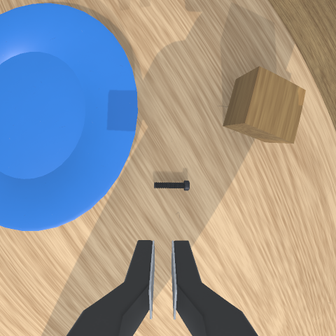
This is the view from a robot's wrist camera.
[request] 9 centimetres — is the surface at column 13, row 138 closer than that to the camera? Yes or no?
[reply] no
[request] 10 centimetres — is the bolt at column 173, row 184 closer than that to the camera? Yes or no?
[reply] no
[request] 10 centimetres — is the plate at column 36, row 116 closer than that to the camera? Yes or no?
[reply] no
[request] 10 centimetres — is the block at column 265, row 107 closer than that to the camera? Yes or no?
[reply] no
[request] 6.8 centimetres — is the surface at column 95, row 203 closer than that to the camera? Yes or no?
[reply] no
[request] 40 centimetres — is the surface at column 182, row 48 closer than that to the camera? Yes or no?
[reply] yes
